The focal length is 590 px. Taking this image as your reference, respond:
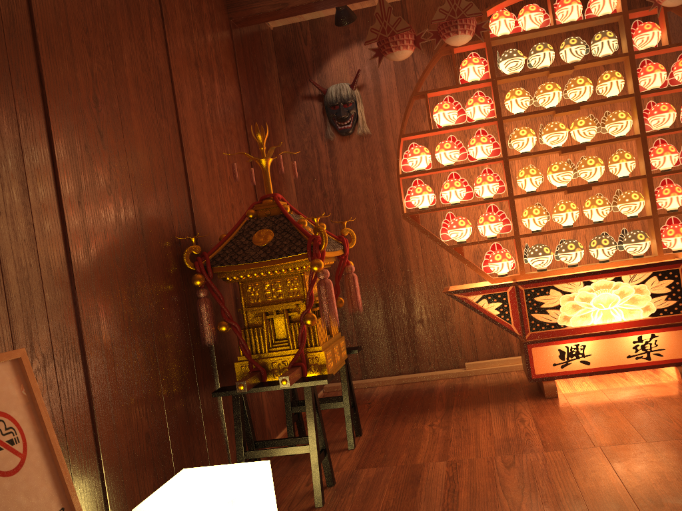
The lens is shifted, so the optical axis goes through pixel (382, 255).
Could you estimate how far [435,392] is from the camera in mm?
3530

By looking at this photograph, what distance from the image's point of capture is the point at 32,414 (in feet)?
4.44

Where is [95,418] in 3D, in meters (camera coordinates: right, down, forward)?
(-0.82, 0.47, 1.68)

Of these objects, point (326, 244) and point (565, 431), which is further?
point (565, 431)

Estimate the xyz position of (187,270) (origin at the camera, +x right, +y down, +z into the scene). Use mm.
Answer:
(-784, 60, 2369)

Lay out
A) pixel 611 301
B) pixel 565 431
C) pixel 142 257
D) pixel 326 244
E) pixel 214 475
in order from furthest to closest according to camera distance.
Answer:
pixel 611 301, pixel 565 431, pixel 326 244, pixel 142 257, pixel 214 475

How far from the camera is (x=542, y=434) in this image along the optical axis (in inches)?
100

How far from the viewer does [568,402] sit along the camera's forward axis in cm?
296

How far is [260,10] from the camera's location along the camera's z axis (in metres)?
3.24

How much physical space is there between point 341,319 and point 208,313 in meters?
1.80

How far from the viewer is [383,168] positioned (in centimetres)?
399

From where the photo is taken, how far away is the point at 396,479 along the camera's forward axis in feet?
7.52

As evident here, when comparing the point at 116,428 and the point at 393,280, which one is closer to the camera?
the point at 116,428

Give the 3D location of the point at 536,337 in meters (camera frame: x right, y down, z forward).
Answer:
(0.82, 0.44, 3.14)

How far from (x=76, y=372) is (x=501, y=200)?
7.57 ft

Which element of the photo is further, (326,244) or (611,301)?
(611,301)

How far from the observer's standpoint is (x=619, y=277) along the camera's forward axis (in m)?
3.07

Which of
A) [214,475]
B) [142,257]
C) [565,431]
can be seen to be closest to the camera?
[214,475]

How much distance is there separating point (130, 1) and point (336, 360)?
1.63 m

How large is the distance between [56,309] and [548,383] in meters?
2.37

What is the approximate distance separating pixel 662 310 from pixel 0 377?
287 centimetres

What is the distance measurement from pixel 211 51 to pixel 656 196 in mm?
2500

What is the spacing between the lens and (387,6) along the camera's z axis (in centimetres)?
301
